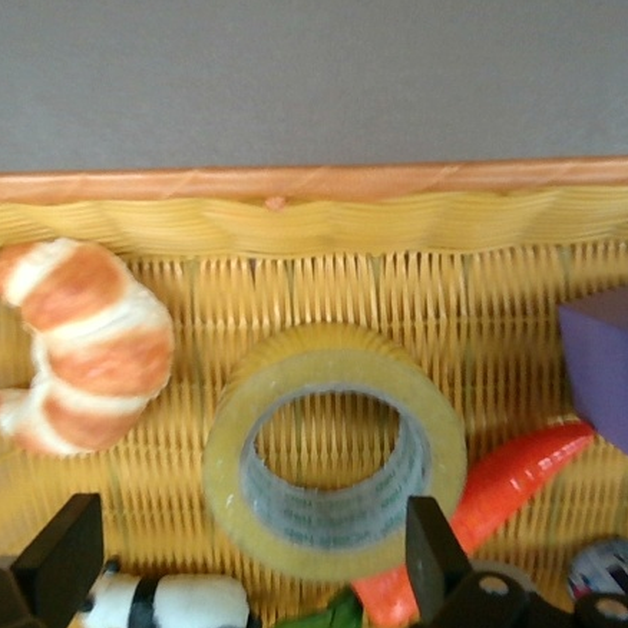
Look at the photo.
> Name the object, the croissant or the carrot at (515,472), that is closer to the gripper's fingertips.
The croissant.
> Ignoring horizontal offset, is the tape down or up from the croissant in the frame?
Down.
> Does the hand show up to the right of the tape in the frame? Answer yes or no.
No.
